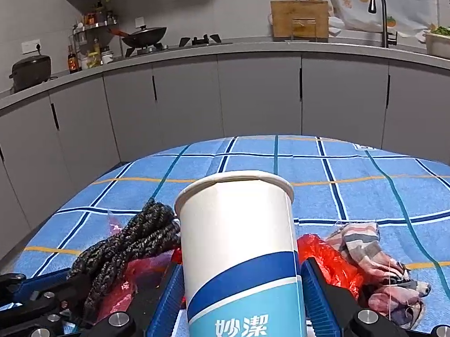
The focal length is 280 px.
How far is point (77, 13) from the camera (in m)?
1.634
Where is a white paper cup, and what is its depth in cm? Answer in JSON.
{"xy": [242, 273], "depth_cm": 9.5}
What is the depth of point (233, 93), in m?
1.359
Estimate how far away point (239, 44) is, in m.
1.199
